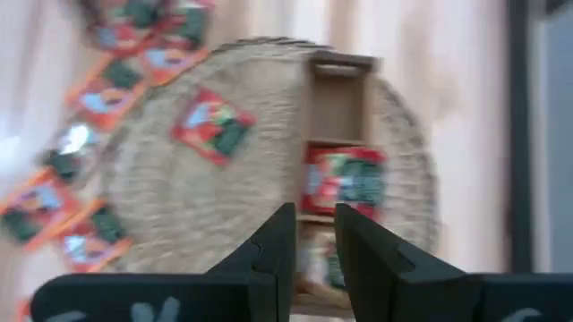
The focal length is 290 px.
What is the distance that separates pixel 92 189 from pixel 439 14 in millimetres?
466

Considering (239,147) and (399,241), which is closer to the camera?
(399,241)

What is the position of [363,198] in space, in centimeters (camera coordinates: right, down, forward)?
(7.2, 3.4, 27.2)

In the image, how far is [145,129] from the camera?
1.097 feet

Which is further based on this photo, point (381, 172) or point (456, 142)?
point (456, 142)

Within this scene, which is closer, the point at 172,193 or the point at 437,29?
the point at 172,193

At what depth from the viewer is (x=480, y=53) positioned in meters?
0.355

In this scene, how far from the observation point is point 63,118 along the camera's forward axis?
1.104 ft

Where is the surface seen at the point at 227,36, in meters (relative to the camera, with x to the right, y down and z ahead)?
(-0.073, -0.154, 0.354)

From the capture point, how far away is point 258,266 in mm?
61

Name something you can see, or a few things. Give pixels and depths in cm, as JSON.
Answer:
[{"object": "tea sachet", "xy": [345, 182], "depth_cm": 28.4}]

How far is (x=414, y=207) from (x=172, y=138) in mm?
288

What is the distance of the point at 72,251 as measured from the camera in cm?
31.2

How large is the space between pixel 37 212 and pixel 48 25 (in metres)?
0.226

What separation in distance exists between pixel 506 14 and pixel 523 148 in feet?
0.568

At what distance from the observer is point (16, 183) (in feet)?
1.070

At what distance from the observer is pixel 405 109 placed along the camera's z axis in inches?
13.50

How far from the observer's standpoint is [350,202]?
0.278m
